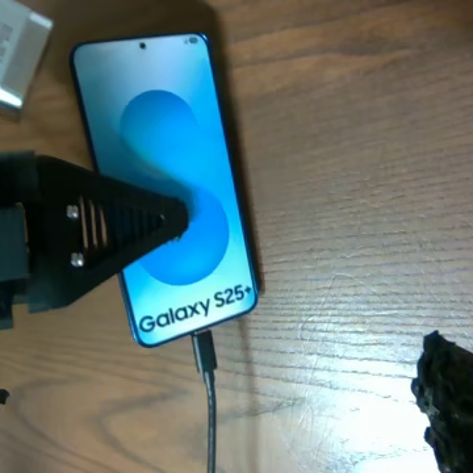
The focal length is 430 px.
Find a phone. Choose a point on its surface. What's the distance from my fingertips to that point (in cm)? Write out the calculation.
Where the fingertips would meet: pixel (186, 391), depth ≈ 9.5 cm
Phone: pixel (143, 76), depth ≈ 21.8 cm
Forward = object depth - fingertip depth = 21.8 - 9.5 = 12.3 cm
Right of the fingertips ≈ -2.2 cm
Down from the fingertips ≈ -11.6 cm
Straight-line distance = sqrt(forward^2 + right^2 + down^2) = sqrt(12.3^2 + (-2.2)^2 + (-11.6)^2) = 17.0 cm
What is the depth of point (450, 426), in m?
0.083
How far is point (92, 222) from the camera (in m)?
0.187
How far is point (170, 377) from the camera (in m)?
0.302
